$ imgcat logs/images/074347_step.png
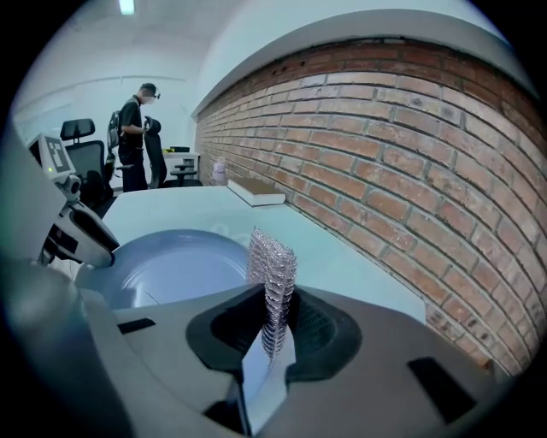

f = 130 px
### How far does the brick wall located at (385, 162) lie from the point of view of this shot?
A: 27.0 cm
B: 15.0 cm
A

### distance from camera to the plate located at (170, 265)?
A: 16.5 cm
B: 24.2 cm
A

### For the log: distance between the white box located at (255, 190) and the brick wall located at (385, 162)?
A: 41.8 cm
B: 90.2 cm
A

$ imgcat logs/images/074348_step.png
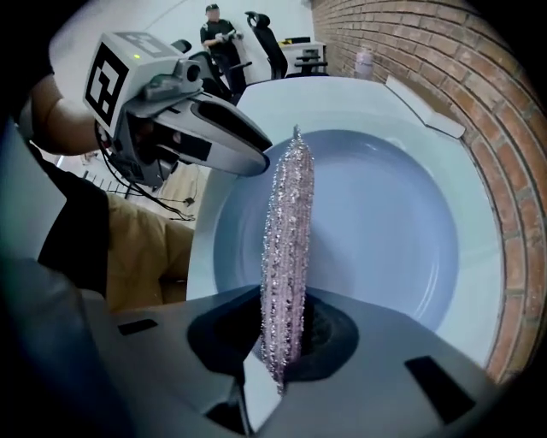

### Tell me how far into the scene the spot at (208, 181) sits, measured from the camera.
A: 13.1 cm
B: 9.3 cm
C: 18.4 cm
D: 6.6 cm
C

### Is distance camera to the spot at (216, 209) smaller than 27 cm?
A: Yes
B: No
A

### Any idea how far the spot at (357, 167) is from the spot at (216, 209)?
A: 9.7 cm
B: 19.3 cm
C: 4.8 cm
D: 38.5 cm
B

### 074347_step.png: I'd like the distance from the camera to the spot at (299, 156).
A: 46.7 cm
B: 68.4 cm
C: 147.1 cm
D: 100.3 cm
A

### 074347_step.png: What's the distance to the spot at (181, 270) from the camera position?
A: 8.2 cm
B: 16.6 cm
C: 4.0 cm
B

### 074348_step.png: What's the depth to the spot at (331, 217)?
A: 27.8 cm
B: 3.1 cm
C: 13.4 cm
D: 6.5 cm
C

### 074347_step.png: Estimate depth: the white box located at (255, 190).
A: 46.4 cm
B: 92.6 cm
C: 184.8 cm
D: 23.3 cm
A

